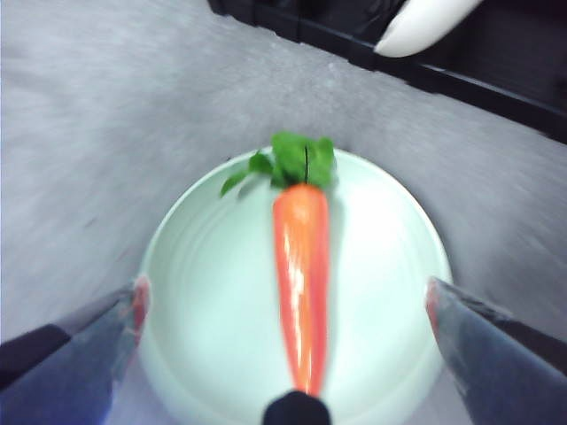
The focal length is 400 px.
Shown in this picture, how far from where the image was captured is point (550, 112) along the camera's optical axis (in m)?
0.27

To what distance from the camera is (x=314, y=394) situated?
23.0 cm

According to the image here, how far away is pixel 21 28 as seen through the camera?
0.40 meters

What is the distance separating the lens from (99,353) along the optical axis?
0.09m

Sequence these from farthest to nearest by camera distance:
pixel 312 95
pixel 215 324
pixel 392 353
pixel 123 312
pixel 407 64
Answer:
pixel 312 95
pixel 407 64
pixel 215 324
pixel 392 353
pixel 123 312

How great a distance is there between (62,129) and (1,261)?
118mm

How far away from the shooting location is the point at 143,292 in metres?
0.12

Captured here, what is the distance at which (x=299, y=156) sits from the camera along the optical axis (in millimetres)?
261

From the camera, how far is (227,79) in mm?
337

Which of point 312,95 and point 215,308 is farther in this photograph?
point 312,95

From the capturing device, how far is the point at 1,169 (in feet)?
1.11

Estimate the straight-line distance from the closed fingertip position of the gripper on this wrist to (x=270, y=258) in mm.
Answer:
144

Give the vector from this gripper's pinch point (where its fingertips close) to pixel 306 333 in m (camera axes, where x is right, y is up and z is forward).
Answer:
(0.010, -0.045, 0.096)

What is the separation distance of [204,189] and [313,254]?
10.4 cm

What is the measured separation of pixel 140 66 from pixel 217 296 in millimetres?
221

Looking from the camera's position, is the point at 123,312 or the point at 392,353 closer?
the point at 123,312

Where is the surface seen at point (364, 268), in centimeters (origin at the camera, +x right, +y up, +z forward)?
(4.9, -3.8, 26.4)

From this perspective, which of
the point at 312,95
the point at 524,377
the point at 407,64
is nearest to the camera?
the point at 524,377

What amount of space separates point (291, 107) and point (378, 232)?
12.4 cm

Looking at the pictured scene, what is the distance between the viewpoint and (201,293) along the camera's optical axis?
27.5cm

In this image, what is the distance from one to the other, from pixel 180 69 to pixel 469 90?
0.770ft

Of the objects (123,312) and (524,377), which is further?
(123,312)

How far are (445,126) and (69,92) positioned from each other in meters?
0.32

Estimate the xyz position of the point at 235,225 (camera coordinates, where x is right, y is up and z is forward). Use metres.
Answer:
(-0.040, -0.010, 0.289)

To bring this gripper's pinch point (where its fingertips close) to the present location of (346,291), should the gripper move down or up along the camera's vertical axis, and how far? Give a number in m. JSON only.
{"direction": "down", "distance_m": 0.027}

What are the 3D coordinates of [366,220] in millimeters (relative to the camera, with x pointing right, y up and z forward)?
(52, -6, 274)

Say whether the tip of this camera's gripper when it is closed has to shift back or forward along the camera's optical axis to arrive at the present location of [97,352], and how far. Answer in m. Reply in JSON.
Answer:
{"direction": "back", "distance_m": 0.046}
